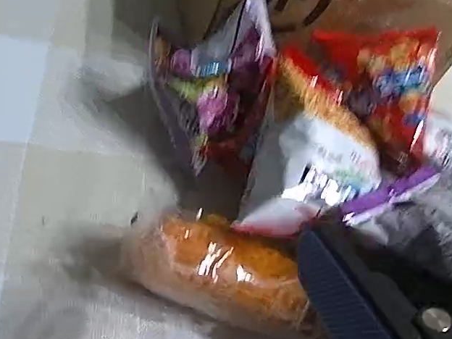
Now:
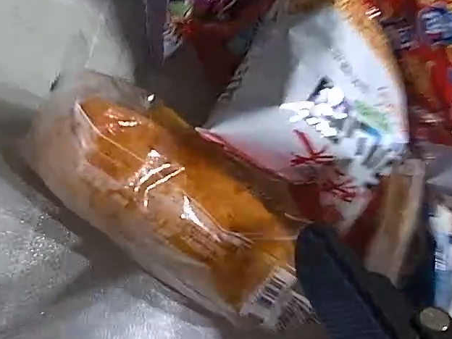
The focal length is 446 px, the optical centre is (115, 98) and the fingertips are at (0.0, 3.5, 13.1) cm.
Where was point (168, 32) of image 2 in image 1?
[195, 159]
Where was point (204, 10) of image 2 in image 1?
[216, 133]
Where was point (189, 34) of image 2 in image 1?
[210, 153]
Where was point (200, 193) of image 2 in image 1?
[246, 261]
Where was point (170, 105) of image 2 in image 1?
[212, 211]
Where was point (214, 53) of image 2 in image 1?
[231, 163]
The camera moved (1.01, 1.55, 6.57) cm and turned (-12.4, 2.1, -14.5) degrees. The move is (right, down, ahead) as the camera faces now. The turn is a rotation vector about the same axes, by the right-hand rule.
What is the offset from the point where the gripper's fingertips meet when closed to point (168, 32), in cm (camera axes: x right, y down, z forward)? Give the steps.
In image 1: (195, 159)
Lens distortion: small
With the camera's turn undone = (195, 159) rotated by (12.4, -2.1, 14.5) degrees = (172, 79)
Shift in y = 79 - 32 = 47 px
Pixels from centre = 79 - 98 = -19 px
Depth = (focal length * move down - pixels from centre * move ahead) / shift = (446 * 1.55 - (-19) * 6.57) / 47 = (691.3 - (-124.83)) / 47 = 816.13 / 47 = 17.4 cm
Right of the camera = (x - centre x) * depth / focal length = (168 - 115) * 17.4 / 446 = 2.1 cm
Down from the camera = (y - centre y) * depth / focal length = (32 - 98) * 17.4 / 446 = -2.6 cm
From the fingertips = (right, down, depth) - fingertips = (2.1, -2.6, 17.4) - (0.0, 3.5, 13.1) = (2.1, -6.1, 4.3) cm
Between the fingers? no
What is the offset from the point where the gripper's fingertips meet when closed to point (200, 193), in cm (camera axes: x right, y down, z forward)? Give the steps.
In image 1: (246, 261)
Lens distortion: too large to triangulate
Estimated depth ≈ 12.6 cm
Right of the camera ≈ 2.5 cm
Down from the camera ≈ 2.8 cm
From the fingertips = (right, down, depth) - fingertips = (2.5, 2.8, 12.6) - (0.0, 3.5, 13.1) = (2.5, -0.7, -0.5) cm
Between the fingers? maybe
